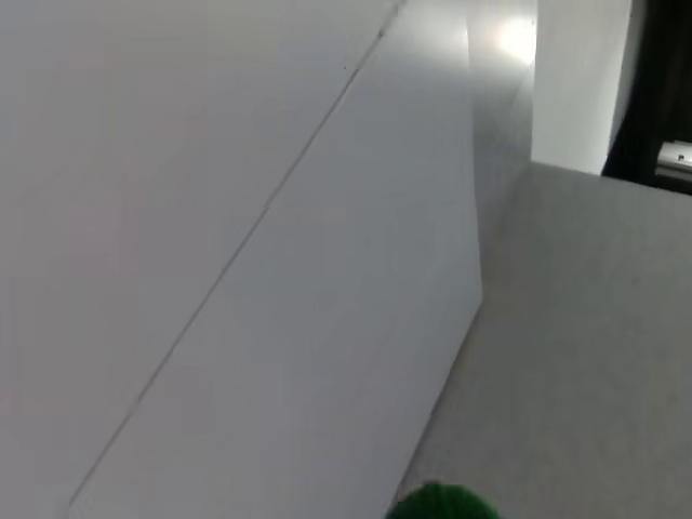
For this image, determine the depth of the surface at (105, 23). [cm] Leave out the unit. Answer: 38.1
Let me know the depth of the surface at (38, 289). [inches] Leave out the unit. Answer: 15.4
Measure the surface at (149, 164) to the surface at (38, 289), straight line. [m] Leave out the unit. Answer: 0.106
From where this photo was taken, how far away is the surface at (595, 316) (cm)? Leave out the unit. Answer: 134.0
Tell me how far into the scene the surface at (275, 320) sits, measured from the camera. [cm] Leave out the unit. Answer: 61.0
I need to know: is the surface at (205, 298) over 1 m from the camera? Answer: No.
